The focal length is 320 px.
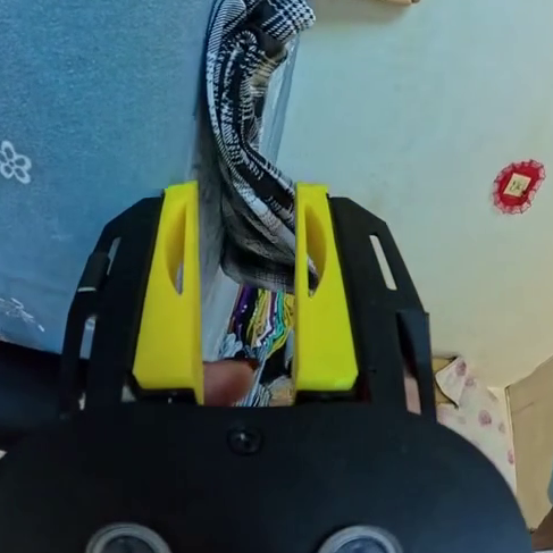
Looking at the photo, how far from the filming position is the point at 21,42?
6.6 centimetres

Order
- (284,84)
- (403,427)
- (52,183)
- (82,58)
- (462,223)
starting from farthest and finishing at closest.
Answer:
(462,223) > (284,84) > (52,183) > (82,58) > (403,427)

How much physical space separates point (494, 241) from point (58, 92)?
5.892 ft

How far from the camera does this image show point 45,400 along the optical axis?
307 millimetres

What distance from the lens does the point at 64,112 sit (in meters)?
0.095

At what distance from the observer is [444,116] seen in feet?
3.319

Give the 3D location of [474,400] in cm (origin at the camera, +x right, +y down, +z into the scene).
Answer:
(147.4, 100.0, 212.7)

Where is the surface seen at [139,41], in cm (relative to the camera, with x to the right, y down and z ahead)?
(-5.5, -9.3, 9.7)

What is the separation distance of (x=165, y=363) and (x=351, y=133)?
1.231 meters

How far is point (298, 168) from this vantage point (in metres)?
1.267

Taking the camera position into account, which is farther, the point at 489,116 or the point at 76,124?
the point at 489,116

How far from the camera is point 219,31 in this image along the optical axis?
13.9 centimetres

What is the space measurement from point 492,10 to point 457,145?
0.539m

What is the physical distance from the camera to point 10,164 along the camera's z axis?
0.341 feet

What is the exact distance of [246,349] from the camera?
3.697 feet

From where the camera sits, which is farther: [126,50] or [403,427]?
[126,50]

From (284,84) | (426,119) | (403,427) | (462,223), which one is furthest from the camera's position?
(462,223)

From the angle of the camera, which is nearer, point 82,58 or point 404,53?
point 82,58

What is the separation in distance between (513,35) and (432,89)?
390mm

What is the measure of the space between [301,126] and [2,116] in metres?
1.173

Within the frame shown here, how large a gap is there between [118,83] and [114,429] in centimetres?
12.2

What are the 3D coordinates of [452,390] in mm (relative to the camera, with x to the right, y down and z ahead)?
(1280, 885, 2142)

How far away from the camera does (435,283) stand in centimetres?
169.4
